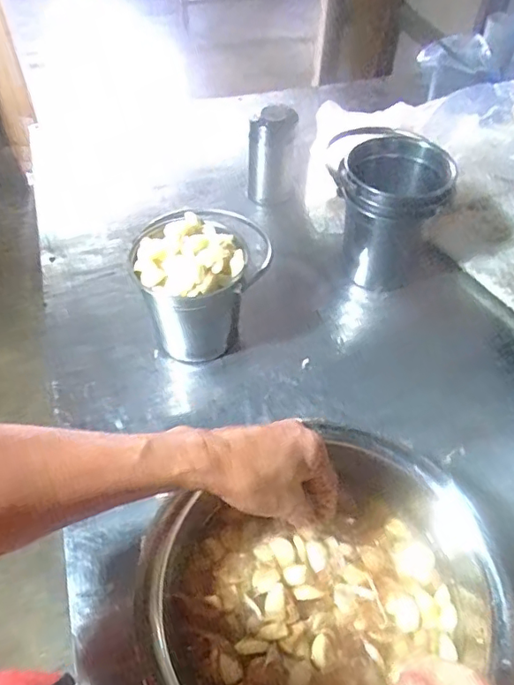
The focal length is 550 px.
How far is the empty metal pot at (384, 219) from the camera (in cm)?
75.6
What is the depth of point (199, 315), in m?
0.62
